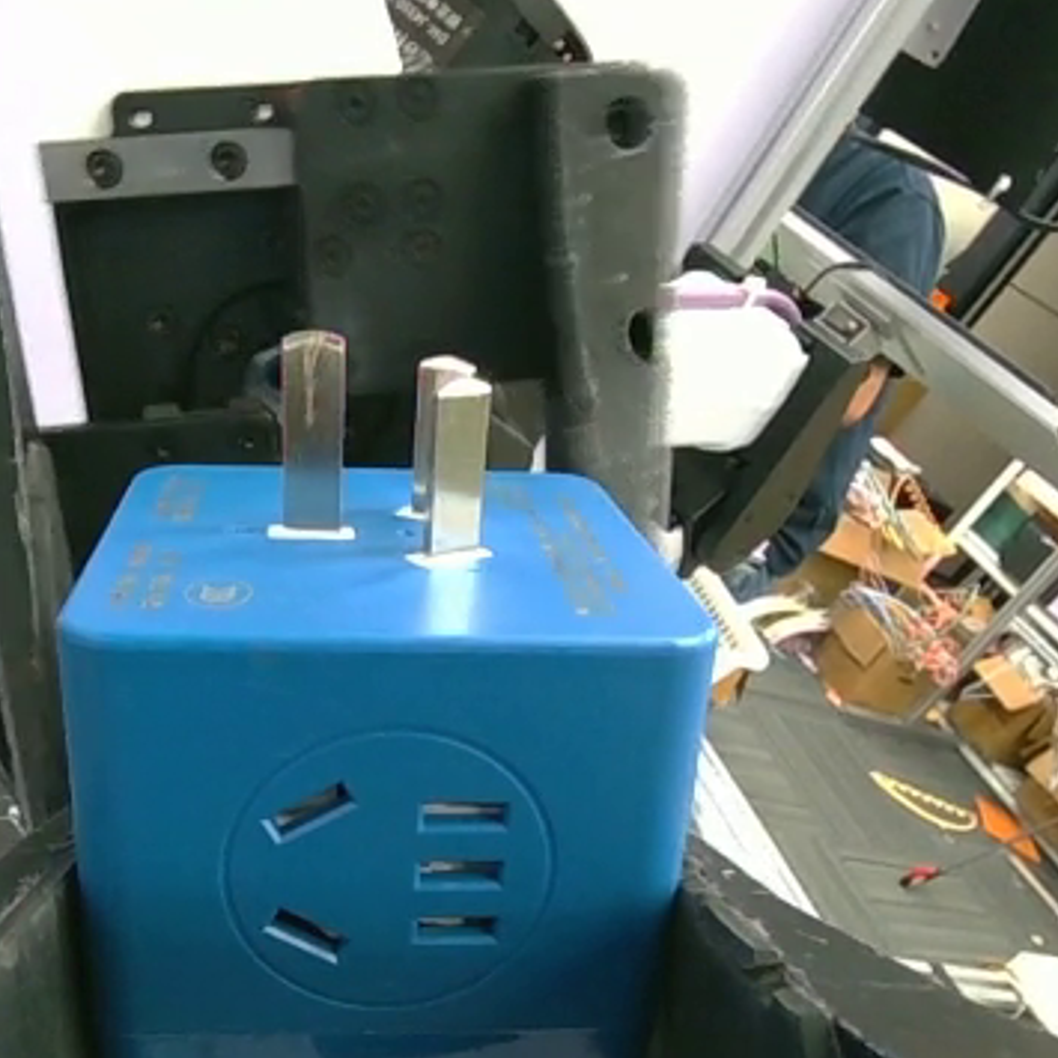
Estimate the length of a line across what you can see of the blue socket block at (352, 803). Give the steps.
Actual span ≈ 5.7 cm
Edges: (75, 803), (689, 803)
Span in pixels = 689 - 75 = 614 px
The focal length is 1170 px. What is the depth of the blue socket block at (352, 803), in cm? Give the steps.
Depth = focal length × actual span / span in pixels = 1170 × 5.7 / 614 = 10.9 cm
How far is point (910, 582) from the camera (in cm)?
396.0
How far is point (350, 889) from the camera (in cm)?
11.0
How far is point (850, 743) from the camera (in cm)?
358.5
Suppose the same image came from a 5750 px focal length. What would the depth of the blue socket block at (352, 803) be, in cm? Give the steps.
Depth = focal length × actual span / span in pixels = 5750 × 5.7 / 614 = 53.4 cm
